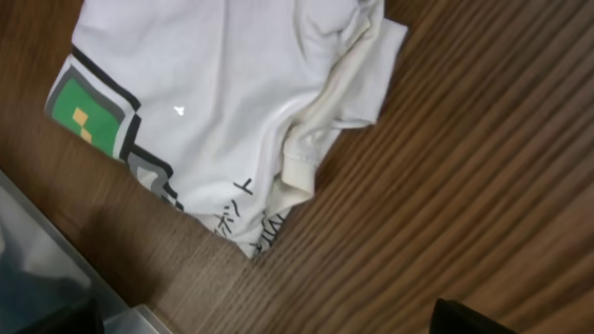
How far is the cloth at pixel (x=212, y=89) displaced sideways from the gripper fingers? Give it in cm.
3.4cm left
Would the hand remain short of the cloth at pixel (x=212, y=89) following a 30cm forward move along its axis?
Nope
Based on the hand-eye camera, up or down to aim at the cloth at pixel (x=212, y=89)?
Up
